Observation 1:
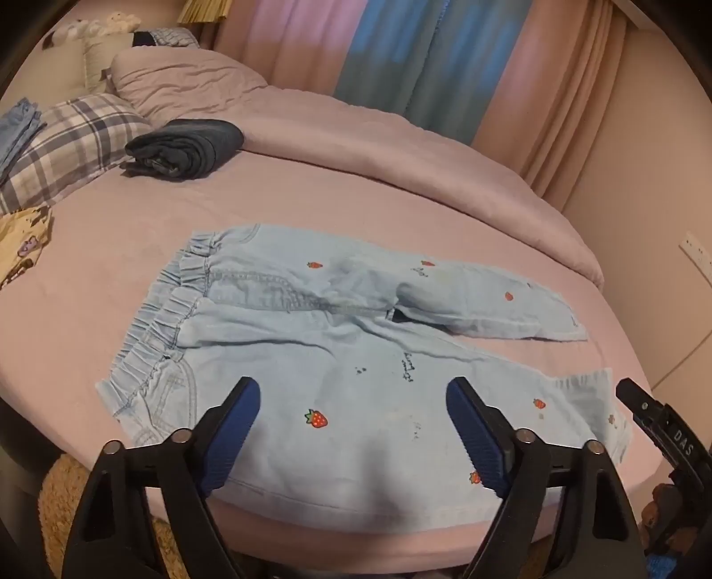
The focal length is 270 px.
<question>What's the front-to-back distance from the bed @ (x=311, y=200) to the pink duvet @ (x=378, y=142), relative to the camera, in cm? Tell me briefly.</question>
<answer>The gap is 14.6 cm.</answer>
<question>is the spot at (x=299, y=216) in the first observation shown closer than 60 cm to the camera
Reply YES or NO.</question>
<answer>YES</answer>
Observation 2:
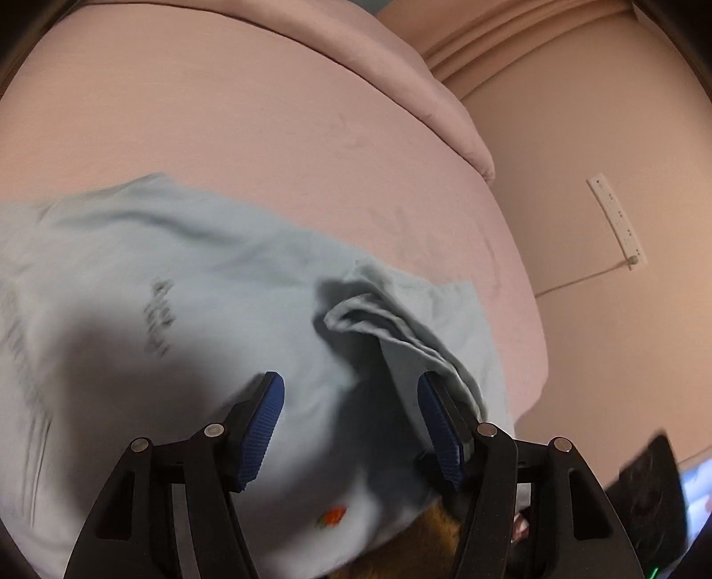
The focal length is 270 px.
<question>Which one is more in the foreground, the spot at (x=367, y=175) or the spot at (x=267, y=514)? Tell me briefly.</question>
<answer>The spot at (x=267, y=514) is nearer the lens.</answer>
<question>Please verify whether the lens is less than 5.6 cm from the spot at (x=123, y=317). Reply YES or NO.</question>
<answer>NO</answer>
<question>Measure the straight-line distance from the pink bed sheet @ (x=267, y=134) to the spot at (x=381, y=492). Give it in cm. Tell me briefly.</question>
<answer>Straight line: 25.9 cm.</answer>
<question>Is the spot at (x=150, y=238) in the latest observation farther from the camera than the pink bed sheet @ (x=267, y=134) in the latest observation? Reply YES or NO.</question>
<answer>NO</answer>
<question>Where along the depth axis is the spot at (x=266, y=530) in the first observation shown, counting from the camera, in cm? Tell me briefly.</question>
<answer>Somewhere near 11.6 cm.</answer>
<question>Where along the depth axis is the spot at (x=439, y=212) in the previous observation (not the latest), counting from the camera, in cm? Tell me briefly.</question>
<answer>Maybe 55.6 cm.</answer>
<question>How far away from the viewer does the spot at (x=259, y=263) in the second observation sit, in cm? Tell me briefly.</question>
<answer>Around 13.3 cm.</answer>
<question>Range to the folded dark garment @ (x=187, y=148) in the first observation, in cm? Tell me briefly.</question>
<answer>I'd estimate 35.3 cm.</answer>
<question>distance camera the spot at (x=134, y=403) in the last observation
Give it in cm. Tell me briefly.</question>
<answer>It's 7.6 cm away.</answer>
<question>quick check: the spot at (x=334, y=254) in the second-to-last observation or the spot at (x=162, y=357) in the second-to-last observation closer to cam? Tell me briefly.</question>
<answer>The spot at (x=162, y=357) in the second-to-last observation is nearer.</answer>
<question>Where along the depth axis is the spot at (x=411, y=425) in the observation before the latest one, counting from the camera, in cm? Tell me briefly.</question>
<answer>19.6 cm, roughly.</answer>
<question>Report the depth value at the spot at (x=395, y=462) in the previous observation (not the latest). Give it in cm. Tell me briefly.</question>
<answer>17.0 cm, roughly.</answer>
